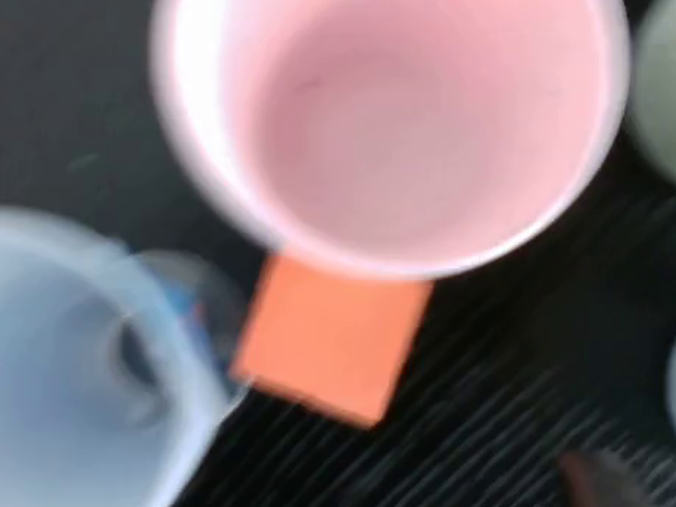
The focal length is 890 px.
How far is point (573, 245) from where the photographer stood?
0.25m

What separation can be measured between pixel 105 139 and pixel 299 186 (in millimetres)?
57

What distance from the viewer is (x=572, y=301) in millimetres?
251

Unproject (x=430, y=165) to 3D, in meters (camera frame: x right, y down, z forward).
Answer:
(0.026, -0.025, 0.253)

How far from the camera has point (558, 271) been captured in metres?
0.25

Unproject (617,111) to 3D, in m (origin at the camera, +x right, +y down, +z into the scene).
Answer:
(0.079, -0.040, 0.255)

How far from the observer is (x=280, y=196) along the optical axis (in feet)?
0.81

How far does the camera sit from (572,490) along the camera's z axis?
0.10 metres

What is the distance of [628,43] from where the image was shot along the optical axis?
25.9cm

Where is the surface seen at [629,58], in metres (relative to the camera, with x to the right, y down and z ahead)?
(0.083, -0.055, 0.256)

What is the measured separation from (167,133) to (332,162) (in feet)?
0.16

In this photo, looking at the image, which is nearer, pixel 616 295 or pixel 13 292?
pixel 13 292

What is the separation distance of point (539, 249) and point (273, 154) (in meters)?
0.08

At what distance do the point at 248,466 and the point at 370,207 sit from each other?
80 millimetres

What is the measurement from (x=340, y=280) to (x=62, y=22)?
0.12 meters

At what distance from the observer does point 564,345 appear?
250 millimetres

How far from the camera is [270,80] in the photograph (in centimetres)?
24.5

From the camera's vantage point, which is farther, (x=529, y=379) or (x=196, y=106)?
(x=529, y=379)

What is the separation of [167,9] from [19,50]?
0.142 ft

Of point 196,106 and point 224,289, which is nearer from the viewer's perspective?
point 196,106

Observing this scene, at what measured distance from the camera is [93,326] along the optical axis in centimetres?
22.6
